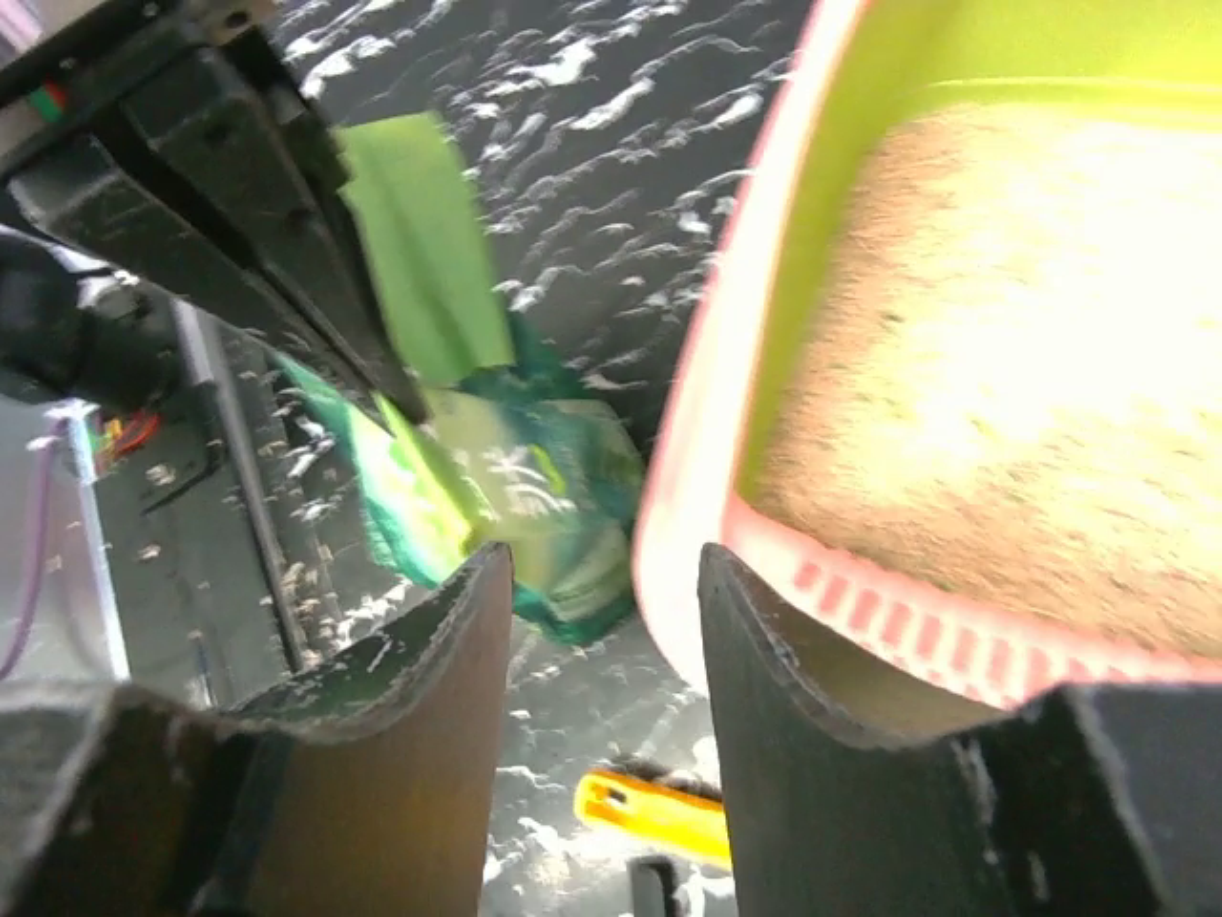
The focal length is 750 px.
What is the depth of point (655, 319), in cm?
43.2
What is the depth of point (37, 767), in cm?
3.2
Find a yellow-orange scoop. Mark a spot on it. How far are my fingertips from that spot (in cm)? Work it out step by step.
Where the fingertips would meet: pixel (609, 563), depth: about 14.9 cm
Yellow-orange scoop: pixel (684, 822), depth: about 34.2 cm
Forward = object depth - fingertip depth = 34.2 - 14.9 = 19.3 cm
Right of the fingertips: about 3.2 cm
Down from the fingertips: about 14.4 cm
Total distance = sqrt(forward^2 + right^2 + down^2) = sqrt(19.3^2 + 3.2^2 + 14.4^2) = 24.3 cm
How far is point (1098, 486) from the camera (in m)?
0.32
